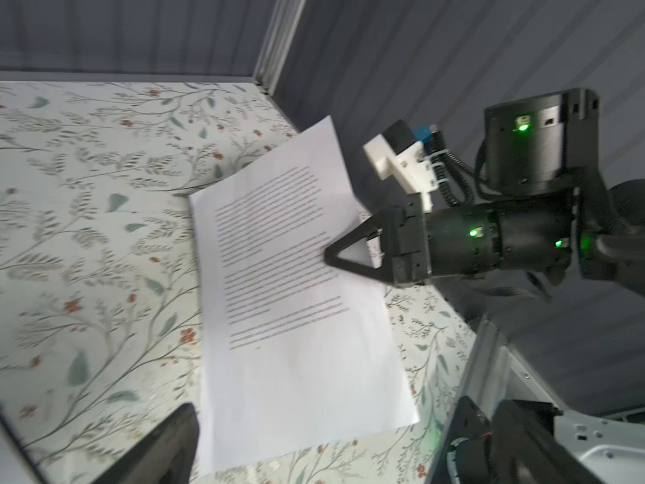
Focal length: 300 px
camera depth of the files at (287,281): 31.2 cm
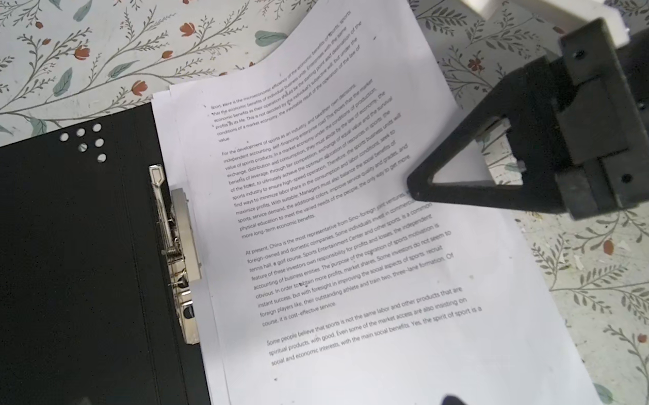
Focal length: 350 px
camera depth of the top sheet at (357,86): 28.0 cm
